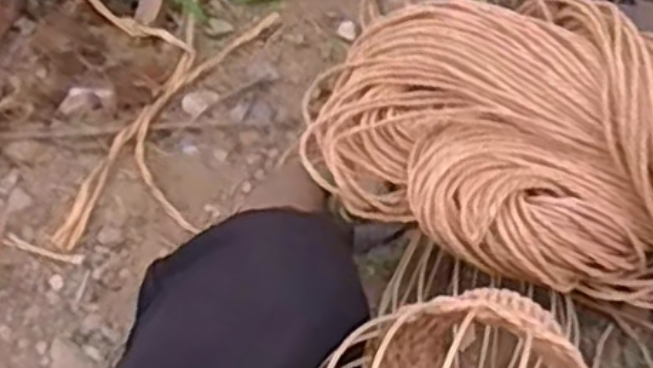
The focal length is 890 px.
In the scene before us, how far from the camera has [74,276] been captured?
0.934 metres

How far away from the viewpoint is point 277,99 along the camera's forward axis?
42.38 inches

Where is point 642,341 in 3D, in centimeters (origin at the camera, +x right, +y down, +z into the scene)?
(31.5, 15.7, 86.8)

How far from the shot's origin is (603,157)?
73.4 cm

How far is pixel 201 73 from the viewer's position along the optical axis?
1095 mm

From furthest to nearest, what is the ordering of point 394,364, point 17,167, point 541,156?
point 17,167 → point 541,156 → point 394,364

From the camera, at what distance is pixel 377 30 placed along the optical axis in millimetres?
841

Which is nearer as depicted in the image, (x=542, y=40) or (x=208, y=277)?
(x=208, y=277)

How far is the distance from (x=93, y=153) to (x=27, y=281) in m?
0.160

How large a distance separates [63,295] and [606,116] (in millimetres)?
568

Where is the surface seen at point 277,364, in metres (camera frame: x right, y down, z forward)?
(-0.022, 0.081, 0.406)

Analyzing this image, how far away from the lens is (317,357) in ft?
1.416

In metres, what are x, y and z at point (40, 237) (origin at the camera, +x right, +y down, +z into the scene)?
(-0.306, 0.057, 0.987)

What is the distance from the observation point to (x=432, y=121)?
2.631 feet

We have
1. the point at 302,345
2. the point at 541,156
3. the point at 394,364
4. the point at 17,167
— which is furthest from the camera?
the point at 17,167

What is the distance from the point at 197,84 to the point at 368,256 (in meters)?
0.312

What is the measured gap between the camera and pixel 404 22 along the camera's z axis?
2.716 ft

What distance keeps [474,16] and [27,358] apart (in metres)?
0.547

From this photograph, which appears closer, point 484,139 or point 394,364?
point 394,364

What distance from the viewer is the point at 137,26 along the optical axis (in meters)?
1.145

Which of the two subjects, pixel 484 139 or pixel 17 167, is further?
pixel 17 167

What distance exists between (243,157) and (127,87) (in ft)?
0.539

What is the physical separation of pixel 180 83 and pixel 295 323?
2.342ft
